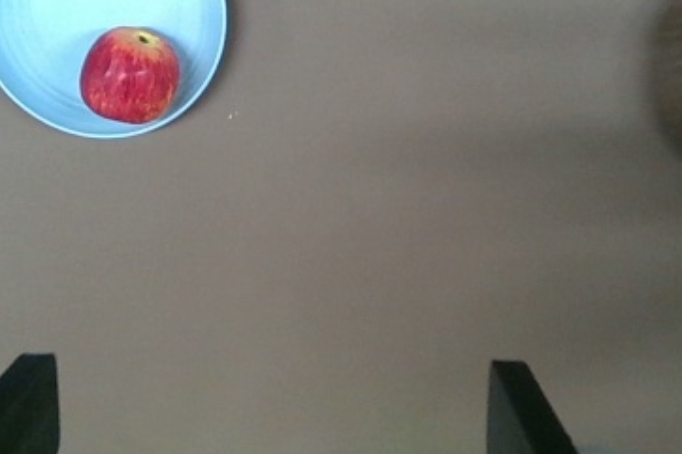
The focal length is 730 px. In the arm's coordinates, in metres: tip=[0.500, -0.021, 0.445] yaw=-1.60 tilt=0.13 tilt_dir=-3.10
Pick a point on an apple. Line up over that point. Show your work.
Apple: pixel (132, 66)
Spot straight below the gripper: (302, 85)
Gap right in the image ≈ -0.123 m
Gap up in the image ≈ 0.026 m
Image right, in the arm's axes = (cos(yaw), sin(yaw)) = (cos(-1.60), sin(-1.60)) = (-0.029, -1.000)
Image up, in the arm's axes = (-sin(yaw), cos(yaw)) = (1.000, -0.029)
Move = gap right · image right + gap up · image up = -0.123 · (-0.029, -1.000) + 0.026 · (1.000, -0.029) = (0.030, 0.122) m
New position = tip + move = (0.500, -0.021) + (0.030, 0.122) = (0.530, 0.101) m
Distance to move = √(0.030² + 0.122²) = 0.126 m
Lined up to begin with (within 0.02 m)? 0.126 ≥ 0.02, so no
